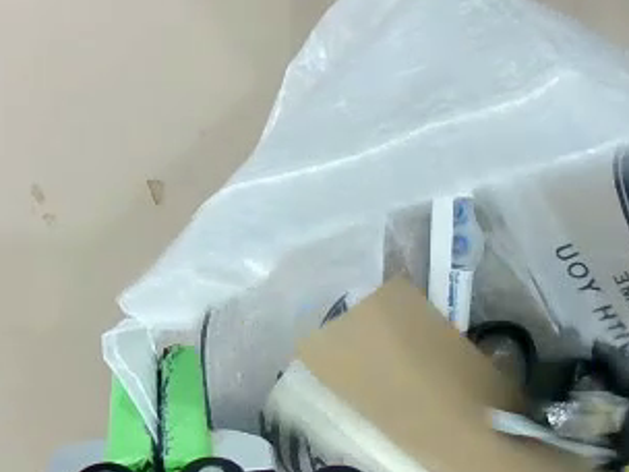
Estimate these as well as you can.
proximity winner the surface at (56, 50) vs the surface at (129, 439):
surface at (129, 439)
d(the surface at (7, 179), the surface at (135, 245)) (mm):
73
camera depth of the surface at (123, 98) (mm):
359
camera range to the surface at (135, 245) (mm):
355
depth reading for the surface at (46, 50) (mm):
354
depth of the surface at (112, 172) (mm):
355
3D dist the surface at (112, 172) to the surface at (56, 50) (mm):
71
